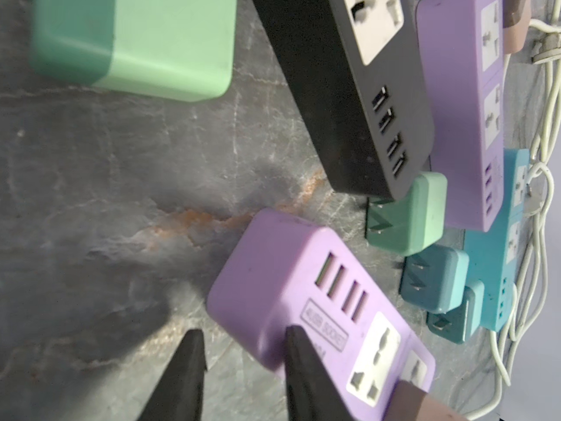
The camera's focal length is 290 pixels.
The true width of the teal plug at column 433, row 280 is 4.3 cm.
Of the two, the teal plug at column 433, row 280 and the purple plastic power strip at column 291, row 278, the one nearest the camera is the purple plastic power strip.
